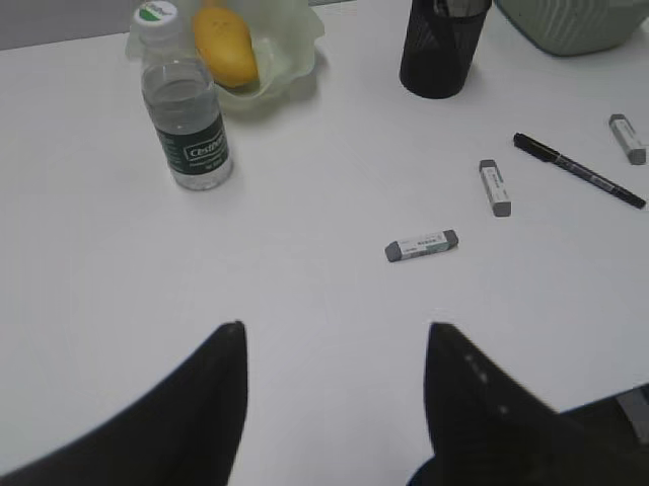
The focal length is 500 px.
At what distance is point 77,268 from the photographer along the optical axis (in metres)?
0.429

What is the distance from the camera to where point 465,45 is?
51.9 cm

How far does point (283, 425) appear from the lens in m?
0.356

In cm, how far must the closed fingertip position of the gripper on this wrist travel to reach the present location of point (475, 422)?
4.2

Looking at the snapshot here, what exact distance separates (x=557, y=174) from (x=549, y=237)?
0.083 m

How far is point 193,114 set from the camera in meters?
0.413

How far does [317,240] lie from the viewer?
45.2cm

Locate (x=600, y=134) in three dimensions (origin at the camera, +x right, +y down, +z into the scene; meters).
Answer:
(0.297, -0.098, 0.542)

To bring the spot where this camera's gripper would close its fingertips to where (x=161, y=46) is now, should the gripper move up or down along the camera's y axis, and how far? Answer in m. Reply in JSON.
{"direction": "up", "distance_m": 0.164}

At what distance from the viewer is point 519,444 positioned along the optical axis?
0.231 feet

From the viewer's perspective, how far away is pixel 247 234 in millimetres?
454

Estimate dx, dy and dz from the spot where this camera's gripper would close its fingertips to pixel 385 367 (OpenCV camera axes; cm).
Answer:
(4.4, 7.7, 26.3)

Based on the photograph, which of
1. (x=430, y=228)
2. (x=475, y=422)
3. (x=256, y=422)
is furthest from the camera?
(x=430, y=228)

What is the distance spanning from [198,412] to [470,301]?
0.367m

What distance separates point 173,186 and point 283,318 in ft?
0.585

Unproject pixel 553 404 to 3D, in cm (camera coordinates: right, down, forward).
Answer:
(16.8, 13.2, 37.1)

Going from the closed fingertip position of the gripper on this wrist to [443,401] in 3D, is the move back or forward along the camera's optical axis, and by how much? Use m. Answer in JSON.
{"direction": "back", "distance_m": 0.017}

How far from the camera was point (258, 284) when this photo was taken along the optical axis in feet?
1.390

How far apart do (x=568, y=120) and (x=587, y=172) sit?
8.4 centimetres

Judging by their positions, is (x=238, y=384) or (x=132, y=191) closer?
(x=238, y=384)

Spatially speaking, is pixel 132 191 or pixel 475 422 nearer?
pixel 475 422

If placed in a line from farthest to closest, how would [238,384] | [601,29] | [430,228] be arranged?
1. [601,29]
2. [430,228]
3. [238,384]

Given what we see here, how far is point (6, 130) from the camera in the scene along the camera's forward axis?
525 mm

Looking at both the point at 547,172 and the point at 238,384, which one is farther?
the point at 547,172

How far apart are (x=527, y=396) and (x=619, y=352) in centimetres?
37.5

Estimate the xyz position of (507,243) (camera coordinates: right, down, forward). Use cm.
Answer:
(16.6, 1.6, 45.6)

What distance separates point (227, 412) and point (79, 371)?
328 mm
